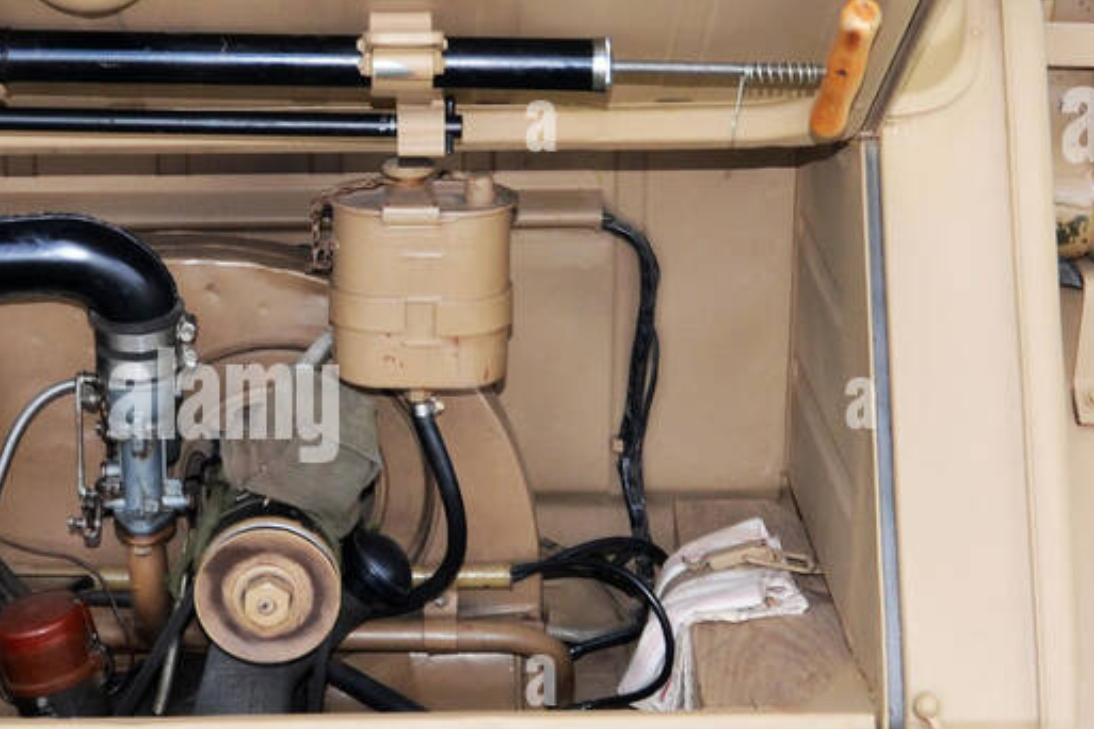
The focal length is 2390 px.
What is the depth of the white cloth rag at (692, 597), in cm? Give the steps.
Opposite edges: (618, 689), (781, 546)
Physical size ≈ 24.5 cm
Apparent size = √((781 − 618)² + (689 − 546)²) = 217 px
Depth = focal length × physical size ÷ apparent size = 2390 × 24.5 ÷ 217 = 269.8 cm
